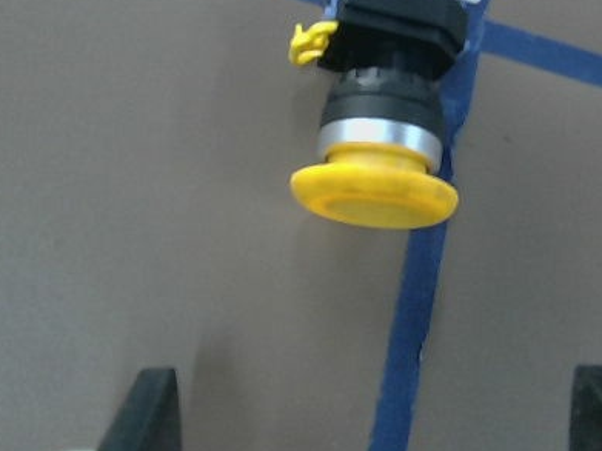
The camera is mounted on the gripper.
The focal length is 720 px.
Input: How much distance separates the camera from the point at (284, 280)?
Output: Estimated at 7.1 inches.
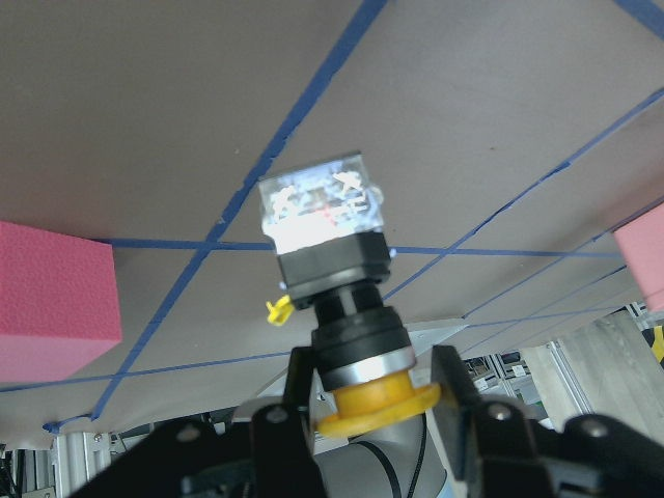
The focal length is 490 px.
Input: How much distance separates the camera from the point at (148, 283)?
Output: Estimated at 13.3 inches.
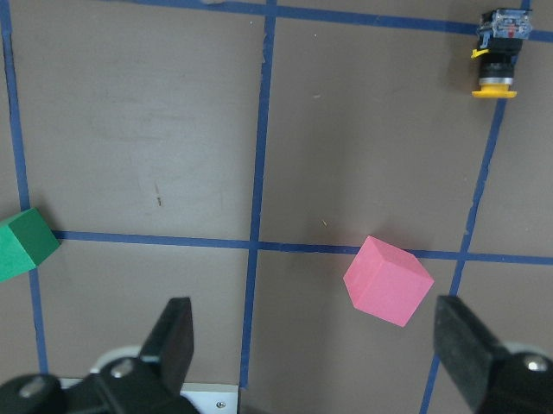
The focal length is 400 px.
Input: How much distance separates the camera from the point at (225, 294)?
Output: Estimated at 18.2 inches.
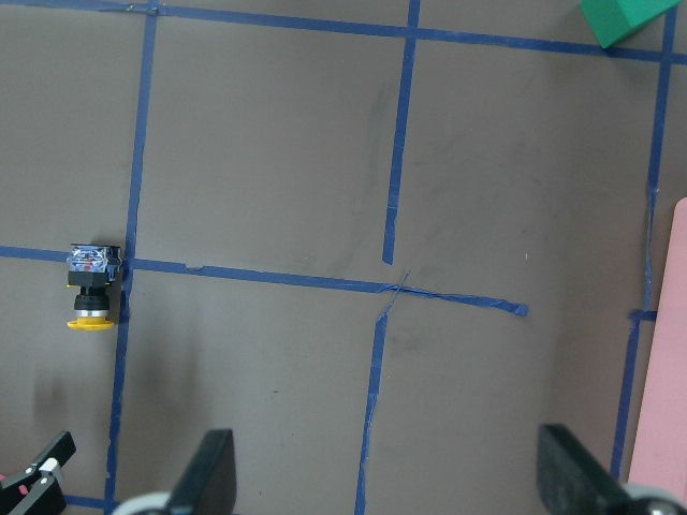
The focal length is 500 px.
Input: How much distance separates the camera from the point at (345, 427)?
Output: Estimated at 18.6 inches.
